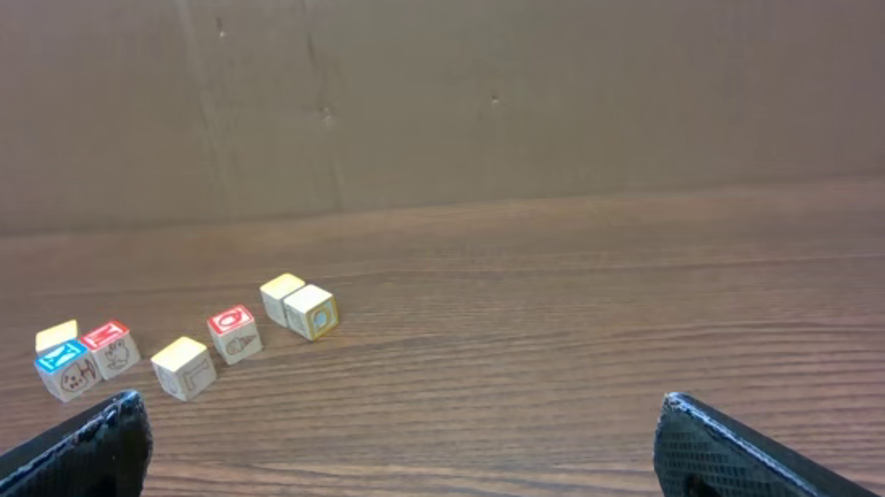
Suppose someone exchanges the positions of the yellow block at (57, 334) and the white block at (233, 325); where would the white block at (233, 325) sit relative to the yellow block at (57, 334) in the photo, left or right?
Left
Horizontally in the camera view, the space between the white block at (233, 325) and the yellow block at (57, 334) lies on which side of the white block at (233, 325), left or right?
Left
If this photo were flipped vertically, would the pale block at (183, 365) appear on the left or right side of the gripper?
Left
